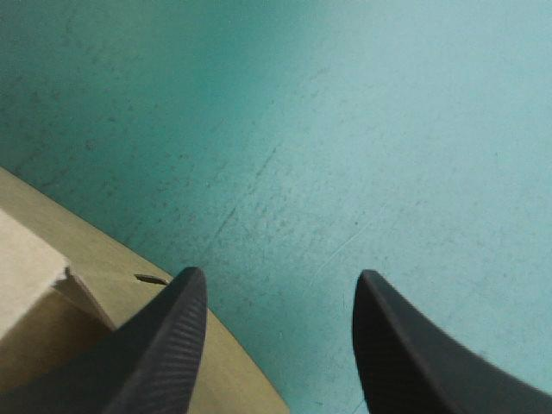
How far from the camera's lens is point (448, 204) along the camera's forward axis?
1.006ft

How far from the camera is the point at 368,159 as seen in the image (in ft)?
1.03

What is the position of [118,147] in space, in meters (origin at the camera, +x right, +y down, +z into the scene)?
(-0.114, -0.029, 0.312)

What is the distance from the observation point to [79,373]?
0.227ft

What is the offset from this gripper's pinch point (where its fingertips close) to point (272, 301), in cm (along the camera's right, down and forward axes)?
(-0.3, 4.5, 16.5)

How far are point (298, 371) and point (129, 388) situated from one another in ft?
0.77

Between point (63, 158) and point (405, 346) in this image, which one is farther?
point (63, 158)

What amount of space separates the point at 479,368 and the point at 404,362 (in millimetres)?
13

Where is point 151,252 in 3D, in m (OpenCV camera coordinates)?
(-0.085, 0.045, 0.294)

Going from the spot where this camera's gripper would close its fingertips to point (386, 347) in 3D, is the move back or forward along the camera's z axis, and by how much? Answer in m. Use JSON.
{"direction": "back", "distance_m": 0.030}

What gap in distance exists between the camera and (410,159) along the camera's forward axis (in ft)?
1.03

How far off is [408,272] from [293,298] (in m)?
0.08

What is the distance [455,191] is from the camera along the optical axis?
30.9 cm

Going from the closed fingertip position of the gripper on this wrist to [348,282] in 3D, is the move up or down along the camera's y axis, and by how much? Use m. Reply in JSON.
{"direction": "down", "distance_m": 0.033}

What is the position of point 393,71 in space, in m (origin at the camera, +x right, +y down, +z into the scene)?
(0.092, -0.090, 0.331)

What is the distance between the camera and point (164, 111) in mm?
320

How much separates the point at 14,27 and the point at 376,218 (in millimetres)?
312

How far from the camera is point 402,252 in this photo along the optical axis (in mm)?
298

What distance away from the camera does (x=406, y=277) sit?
29.4cm

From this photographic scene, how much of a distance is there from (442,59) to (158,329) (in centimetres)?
31.9

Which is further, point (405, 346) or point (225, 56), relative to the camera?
point (225, 56)

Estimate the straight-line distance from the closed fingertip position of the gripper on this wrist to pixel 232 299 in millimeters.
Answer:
172

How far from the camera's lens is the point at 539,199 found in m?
0.31

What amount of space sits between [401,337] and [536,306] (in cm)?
26.0
